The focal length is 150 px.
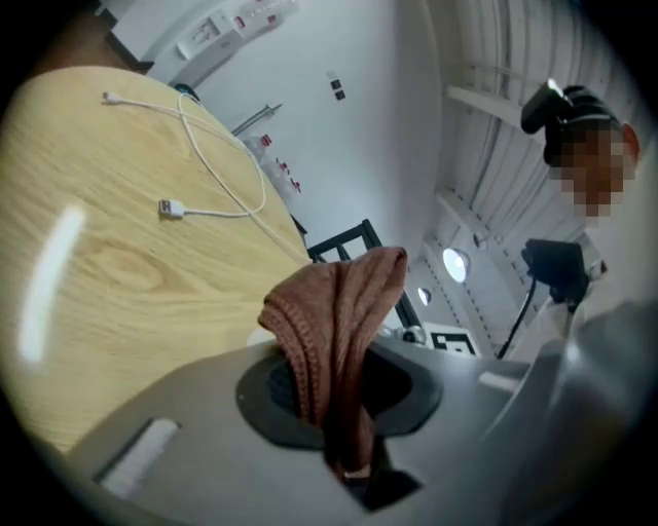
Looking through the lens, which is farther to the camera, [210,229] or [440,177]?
[440,177]

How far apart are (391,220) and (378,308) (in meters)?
3.147

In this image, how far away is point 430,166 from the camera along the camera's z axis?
2.052m

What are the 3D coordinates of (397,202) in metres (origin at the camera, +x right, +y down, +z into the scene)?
(1.142, -1.031, 2.569)

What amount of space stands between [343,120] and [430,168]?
1645 mm

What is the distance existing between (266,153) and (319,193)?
862 millimetres

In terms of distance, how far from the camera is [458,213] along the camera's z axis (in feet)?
7.048

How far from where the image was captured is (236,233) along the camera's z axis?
197 millimetres

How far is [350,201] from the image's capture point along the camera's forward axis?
7.606 ft

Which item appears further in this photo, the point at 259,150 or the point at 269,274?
the point at 259,150

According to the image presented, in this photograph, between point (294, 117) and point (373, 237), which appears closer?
point (373, 237)

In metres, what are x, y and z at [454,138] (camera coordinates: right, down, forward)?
(1.609, -1.625, 1.412)

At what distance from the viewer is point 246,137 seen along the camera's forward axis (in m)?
1.205

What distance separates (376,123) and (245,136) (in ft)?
4.759

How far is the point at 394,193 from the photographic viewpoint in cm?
238.7

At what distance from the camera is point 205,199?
0.154 meters

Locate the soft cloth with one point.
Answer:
[334,307]

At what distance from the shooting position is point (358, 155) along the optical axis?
1736mm
